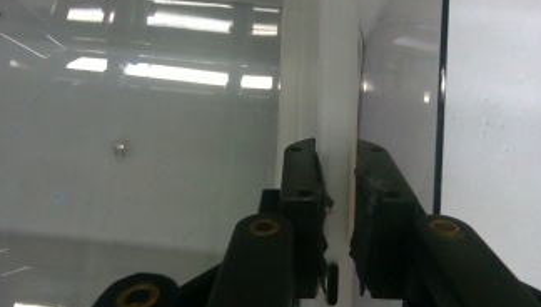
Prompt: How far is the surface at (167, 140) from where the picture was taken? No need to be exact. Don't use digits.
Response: eighteen centimetres

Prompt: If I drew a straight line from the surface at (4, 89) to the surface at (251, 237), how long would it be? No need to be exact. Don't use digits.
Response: eighteen centimetres

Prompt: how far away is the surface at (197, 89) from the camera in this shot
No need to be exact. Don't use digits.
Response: eighteen centimetres

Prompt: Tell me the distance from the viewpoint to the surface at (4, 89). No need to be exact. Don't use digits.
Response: nineteen centimetres

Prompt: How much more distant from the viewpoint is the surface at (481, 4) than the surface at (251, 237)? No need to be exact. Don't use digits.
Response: eleven centimetres

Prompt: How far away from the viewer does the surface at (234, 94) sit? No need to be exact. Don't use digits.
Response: eighteen centimetres

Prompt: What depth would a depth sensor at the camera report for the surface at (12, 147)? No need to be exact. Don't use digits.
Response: eighteen centimetres

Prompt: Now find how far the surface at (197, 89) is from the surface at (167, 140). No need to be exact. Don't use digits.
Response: three centimetres

